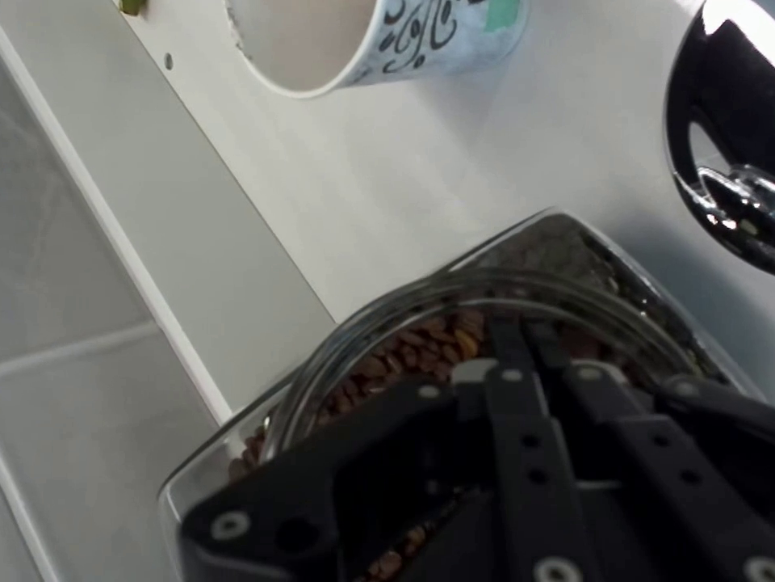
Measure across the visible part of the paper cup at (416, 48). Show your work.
True size ≈ 12.5 cm
Edge pixels: (239, 48), (512, 48)
Size in the image = 512 - 239 = 273 px
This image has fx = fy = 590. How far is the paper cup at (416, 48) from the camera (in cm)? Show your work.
Distance from the camera = focal length × true size / size in the image = 590 × 12.5 / 273 = 27.0 cm
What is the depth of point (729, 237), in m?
0.234
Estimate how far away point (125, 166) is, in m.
0.420
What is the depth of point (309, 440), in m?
0.105
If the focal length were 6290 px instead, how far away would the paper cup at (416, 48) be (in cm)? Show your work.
Distance from the camera = focal length × true size / size in the image = 6290 × 12.5 / 273 = 288.0 cm
